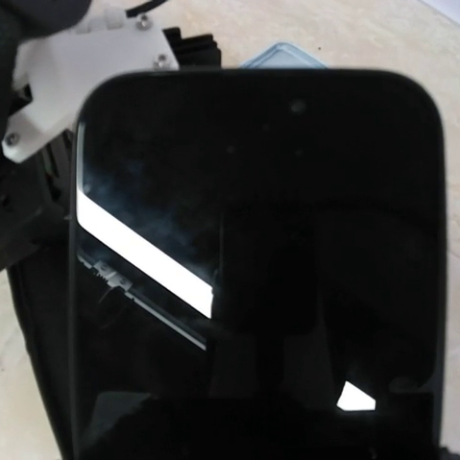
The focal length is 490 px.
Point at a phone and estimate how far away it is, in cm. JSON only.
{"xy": [259, 226], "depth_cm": 8.8}
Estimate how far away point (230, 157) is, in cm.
8.9
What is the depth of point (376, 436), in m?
0.084
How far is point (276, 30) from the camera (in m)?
0.406
